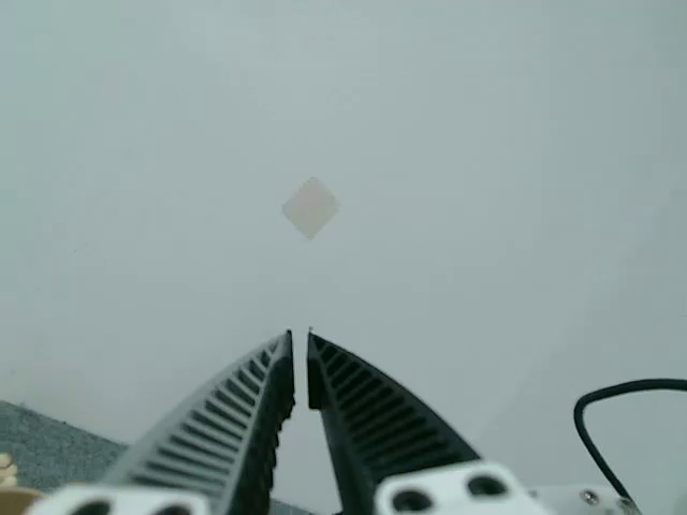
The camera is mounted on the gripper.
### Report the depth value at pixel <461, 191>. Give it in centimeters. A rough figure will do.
That's 49 cm.

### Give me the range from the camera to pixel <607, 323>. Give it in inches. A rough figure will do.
Close to 21 in.

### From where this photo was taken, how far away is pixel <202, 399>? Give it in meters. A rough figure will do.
It's 0.09 m away.

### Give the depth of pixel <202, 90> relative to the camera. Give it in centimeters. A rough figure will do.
Close to 45 cm.

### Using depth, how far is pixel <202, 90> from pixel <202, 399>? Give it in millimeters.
Around 407 mm.

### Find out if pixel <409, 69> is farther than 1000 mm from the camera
No

